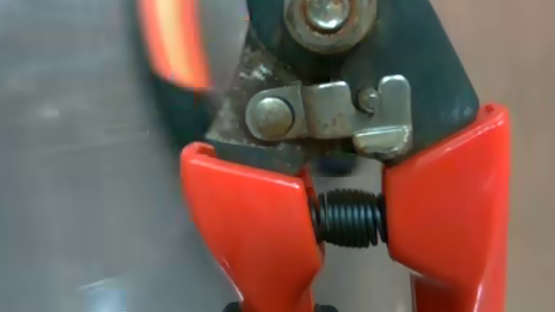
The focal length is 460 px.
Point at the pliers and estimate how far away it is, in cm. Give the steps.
Pixel: (350, 85)
Endpoints: (183, 152), (509, 179)
Size in pixels = sqrt((509 - 183)^2 + (179 - 152)^2) = 327 px
Physical size: about 4.9 cm
Distance = focal length * physical size / size in pixels = 460 * 4.9 / 327 = 6.9 cm
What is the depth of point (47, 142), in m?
0.107
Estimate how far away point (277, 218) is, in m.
0.070
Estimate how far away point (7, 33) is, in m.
0.104
